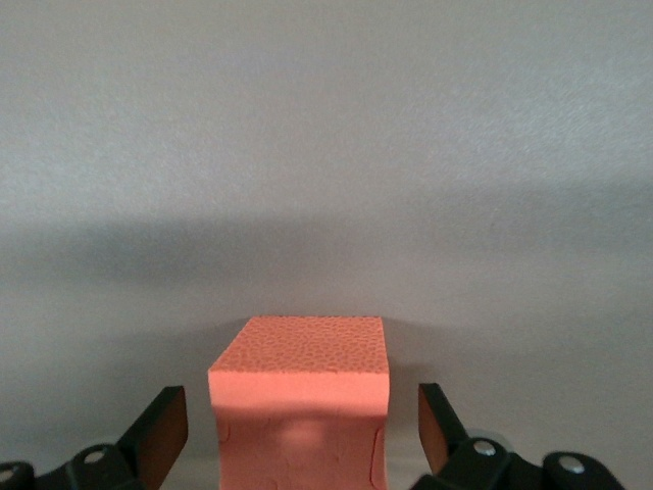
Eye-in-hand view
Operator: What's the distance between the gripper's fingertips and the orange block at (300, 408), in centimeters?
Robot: approx. 3.5cm
